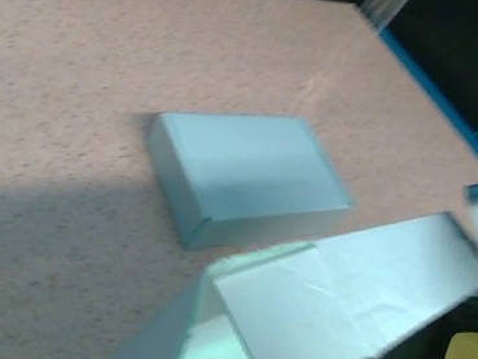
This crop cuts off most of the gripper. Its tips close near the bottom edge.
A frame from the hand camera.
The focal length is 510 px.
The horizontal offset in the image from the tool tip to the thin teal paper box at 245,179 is 40 mm right.
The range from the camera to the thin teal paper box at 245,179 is 397 mm.
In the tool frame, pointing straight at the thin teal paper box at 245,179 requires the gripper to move down.
